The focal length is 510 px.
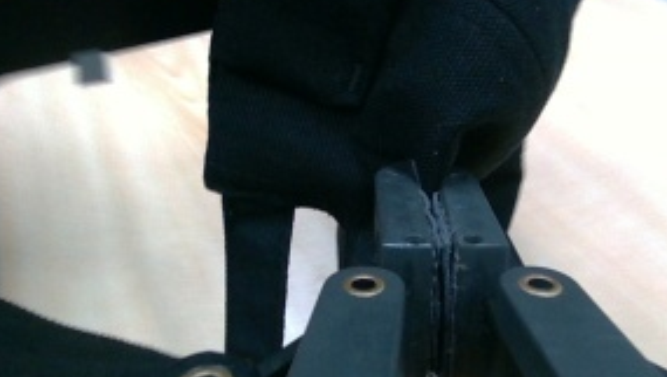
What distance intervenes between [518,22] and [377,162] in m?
0.04

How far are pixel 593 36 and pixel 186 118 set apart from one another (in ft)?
1.13

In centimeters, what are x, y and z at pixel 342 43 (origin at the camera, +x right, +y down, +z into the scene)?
(0.2, -3.3, 11.6)

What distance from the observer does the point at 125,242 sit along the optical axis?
0.881 feet

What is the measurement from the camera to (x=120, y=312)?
23.8 cm

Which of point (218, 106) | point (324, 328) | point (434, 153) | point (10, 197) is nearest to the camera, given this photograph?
point (324, 328)

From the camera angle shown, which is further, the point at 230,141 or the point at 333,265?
the point at 333,265

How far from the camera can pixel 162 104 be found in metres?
0.36

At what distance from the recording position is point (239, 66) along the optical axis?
0.12 m

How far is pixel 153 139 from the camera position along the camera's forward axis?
0.33 meters

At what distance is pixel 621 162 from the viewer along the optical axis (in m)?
0.30

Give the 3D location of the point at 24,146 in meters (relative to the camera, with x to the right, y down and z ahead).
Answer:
(-0.190, -0.026, 0.330)

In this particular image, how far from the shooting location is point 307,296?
238 mm

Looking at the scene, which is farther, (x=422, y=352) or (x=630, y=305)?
(x=630, y=305)

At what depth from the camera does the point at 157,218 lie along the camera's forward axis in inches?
11.01

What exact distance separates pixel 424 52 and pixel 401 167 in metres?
0.03

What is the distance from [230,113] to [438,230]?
0.06 metres

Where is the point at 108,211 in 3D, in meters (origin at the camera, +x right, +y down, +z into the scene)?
(-0.120, 0.012, 0.285)

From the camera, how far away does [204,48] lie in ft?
1.38

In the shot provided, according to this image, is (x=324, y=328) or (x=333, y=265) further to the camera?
(x=333, y=265)

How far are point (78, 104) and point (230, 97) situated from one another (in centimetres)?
28.4

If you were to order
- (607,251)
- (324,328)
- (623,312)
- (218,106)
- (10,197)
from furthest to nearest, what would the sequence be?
(10,197) > (607,251) > (623,312) > (218,106) > (324,328)

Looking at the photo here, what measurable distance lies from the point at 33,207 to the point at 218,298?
12.7 centimetres
